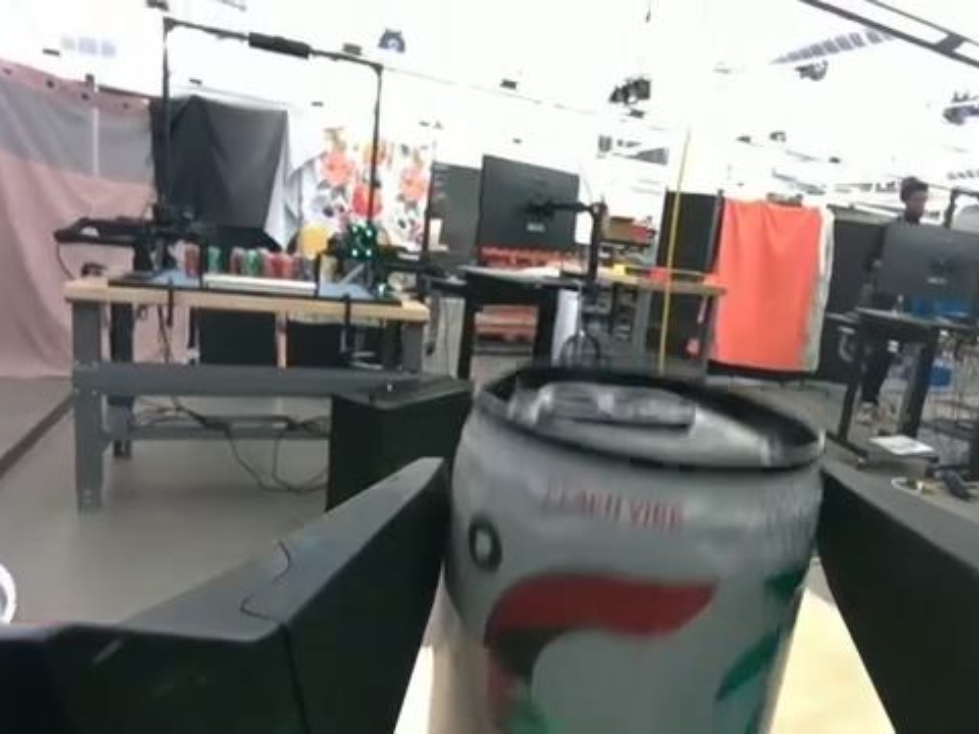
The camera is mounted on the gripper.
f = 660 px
Question: In the camera on the hand, the Spindrift can at column 635, row 480 is how much up or down from the gripper center line?
Answer: up by 19 millimetres

